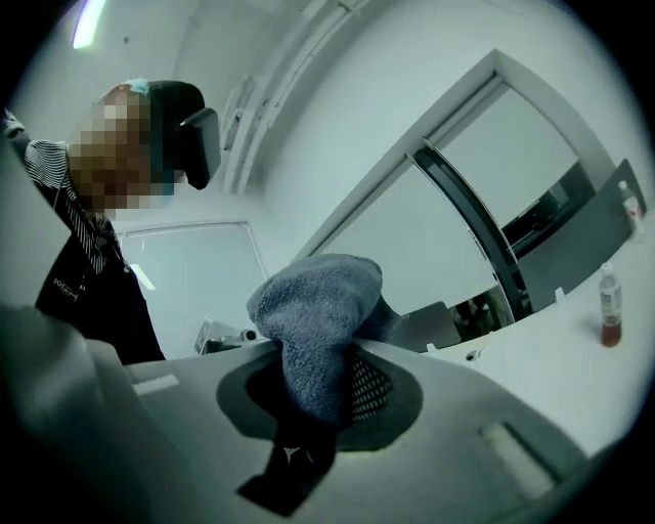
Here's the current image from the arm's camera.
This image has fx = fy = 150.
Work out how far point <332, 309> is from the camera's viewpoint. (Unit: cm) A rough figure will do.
Approx. 9 cm.

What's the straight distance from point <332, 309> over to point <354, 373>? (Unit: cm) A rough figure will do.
Approx. 5 cm.

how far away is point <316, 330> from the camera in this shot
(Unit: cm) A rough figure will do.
Approx. 8 cm.

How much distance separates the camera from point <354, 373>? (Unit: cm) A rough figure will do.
Approx. 9 cm.

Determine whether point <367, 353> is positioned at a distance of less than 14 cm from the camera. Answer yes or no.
Yes.

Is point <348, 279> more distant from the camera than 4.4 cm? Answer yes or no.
Yes.

